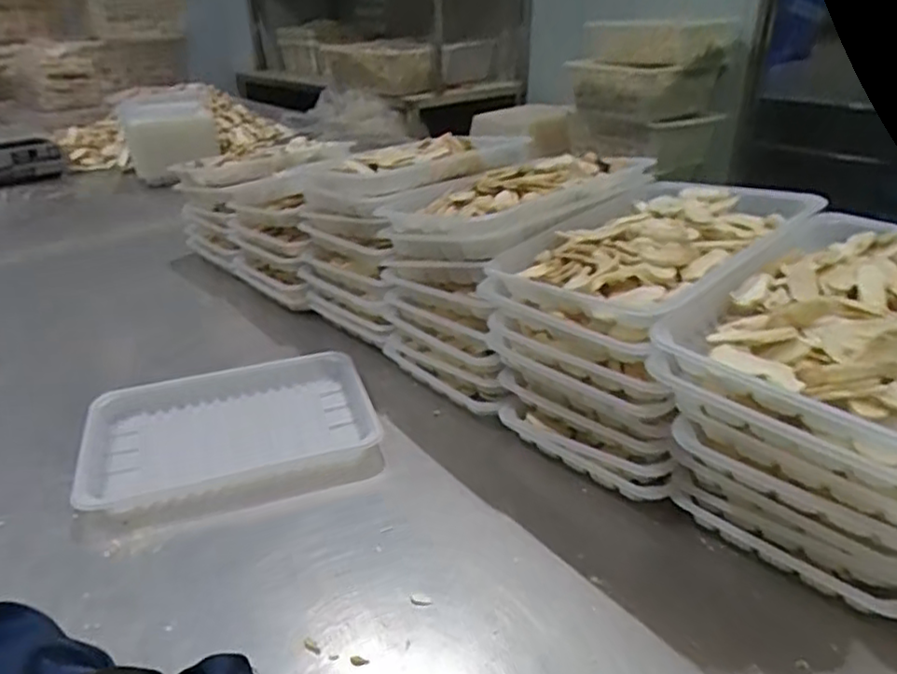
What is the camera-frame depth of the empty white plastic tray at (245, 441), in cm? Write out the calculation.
Edge pixels: (76, 463), (374, 407)
True size across the line of sight ≈ 26.7 cm
Size in the image = √((374 − 76)² + (463 − 407)²) = 303 px
Focal length ≈ 660 px
Depth = focal length × true size ÷ size in the image = 660 × 26.7 ÷ 303 = 58.2 cm
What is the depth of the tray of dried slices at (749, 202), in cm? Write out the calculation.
Edge pixels: (479, 293), (825, 199)
True size across the line of sight ≈ 27.7 cm
Size in the image = √((825 − 479)² + (293 − 199)²) = 359 px
Depth = focal length × true size ÷ size in the image = 660 × 27.7 ÷ 359 = 50.9 cm
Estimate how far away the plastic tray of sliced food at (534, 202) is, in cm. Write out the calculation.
Edge pixels: (390, 240), (654, 165)
True size across the line of sight ≈ 25.6 cm
Size in the image = √((654 − 390)² + (240 − 165)²) = 274 px
Depth = focal length × true size ÷ size in the image = 660 × 25.6 ÷ 274 = 61.7 cm
